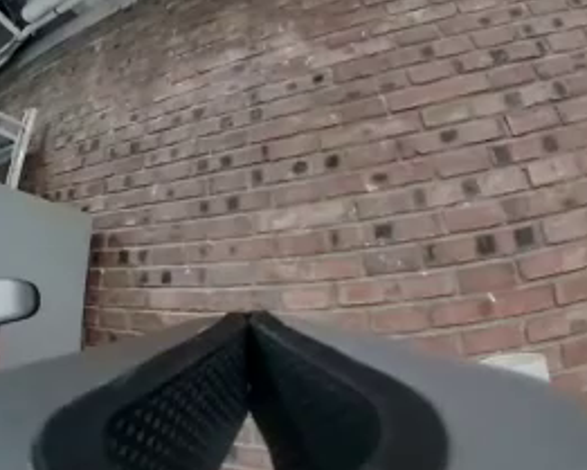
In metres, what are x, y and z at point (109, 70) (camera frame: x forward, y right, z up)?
(1.131, -0.750, 0.641)

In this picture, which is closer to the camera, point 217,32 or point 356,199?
point 356,199

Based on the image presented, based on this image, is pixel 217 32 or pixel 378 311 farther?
pixel 217 32

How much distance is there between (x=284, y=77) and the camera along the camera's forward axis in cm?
85.6

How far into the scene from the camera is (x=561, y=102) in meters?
0.620

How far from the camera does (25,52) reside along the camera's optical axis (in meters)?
1.464

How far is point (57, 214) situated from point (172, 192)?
321 millimetres

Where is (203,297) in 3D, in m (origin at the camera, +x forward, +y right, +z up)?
(0.826, -0.216, -0.159)

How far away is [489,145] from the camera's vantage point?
66.8 centimetres

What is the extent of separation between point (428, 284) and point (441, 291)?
29mm

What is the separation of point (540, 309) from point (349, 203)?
0.438m

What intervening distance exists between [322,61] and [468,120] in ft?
1.321

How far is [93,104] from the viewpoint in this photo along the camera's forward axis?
1.119 meters

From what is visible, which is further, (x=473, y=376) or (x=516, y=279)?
(x=516, y=279)

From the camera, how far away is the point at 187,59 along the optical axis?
0.992m

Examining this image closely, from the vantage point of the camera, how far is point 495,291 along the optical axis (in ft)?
2.077

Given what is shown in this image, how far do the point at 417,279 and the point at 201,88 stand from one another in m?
0.798

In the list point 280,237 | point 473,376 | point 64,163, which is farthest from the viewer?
point 64,163

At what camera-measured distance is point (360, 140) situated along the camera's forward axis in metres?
0.763

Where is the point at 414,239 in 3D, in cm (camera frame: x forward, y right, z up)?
(69.8, 24.8, -1.5)

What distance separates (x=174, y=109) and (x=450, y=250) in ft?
2.837

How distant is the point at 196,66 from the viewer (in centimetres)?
97.4

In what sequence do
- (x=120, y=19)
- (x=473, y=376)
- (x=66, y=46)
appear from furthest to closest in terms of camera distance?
1. (x=66, y=46)
2. (x=120, y=19)
3. (x=473, y=376)
